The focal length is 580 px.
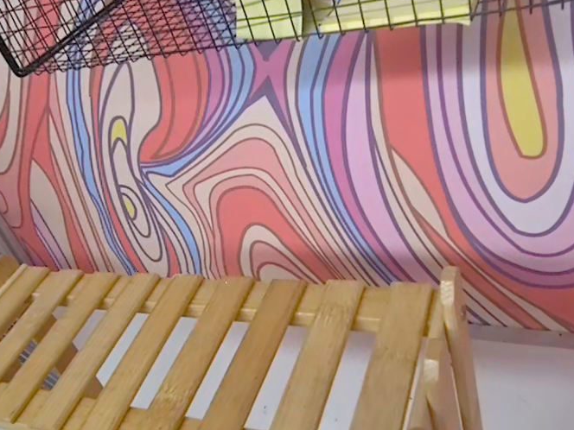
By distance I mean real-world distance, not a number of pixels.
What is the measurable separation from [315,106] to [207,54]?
0.121m

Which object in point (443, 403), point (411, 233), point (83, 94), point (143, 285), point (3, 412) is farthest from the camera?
point (83, 94)

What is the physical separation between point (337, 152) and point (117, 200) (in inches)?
12.82

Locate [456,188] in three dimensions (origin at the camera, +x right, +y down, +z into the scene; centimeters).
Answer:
(16.2, -2.3, 56.2)

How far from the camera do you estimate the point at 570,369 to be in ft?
1.785

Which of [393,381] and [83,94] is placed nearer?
[393,381]

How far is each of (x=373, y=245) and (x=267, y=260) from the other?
0.141 metres

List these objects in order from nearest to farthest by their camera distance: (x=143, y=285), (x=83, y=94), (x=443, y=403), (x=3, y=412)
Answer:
(x=443, y=403) < (x=3, y=412) < (x=143, y=285) < (x=83, y=94)

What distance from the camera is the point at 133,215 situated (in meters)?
0.765

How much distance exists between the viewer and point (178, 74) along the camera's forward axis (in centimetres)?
61.4

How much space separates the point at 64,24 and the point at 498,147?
0.466 m

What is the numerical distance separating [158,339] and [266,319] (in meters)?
0.060

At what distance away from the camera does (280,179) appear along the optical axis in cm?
63.7

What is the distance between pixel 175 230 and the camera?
75.0cm

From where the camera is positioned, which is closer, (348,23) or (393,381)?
(393,381)

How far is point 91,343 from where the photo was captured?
31.3 centimetres

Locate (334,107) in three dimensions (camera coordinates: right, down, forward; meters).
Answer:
(0.045, -0.096, 0.565)

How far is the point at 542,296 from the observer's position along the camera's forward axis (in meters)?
0.586

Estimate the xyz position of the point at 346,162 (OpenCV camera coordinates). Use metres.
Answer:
(0.059, -0.049, 0.594)

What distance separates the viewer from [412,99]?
20.82 inches

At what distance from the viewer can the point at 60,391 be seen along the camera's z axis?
0.292 m

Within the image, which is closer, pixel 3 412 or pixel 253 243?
pixel 3 412

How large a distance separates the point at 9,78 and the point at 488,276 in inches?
23.52
